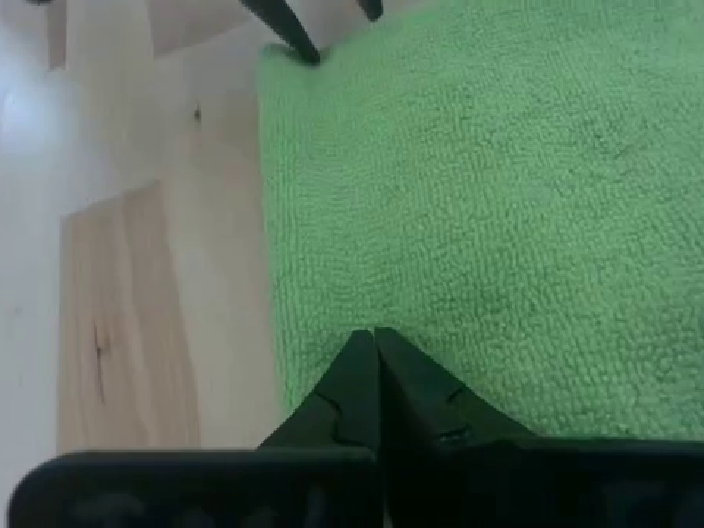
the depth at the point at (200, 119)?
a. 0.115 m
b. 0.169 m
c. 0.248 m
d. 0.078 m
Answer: b
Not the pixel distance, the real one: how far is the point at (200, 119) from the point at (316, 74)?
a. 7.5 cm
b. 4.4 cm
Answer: b
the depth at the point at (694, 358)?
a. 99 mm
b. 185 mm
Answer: a
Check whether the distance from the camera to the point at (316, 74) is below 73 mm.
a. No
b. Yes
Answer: a
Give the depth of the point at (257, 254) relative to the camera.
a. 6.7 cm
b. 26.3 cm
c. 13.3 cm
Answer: c
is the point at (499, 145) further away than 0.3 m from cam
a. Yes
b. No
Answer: b
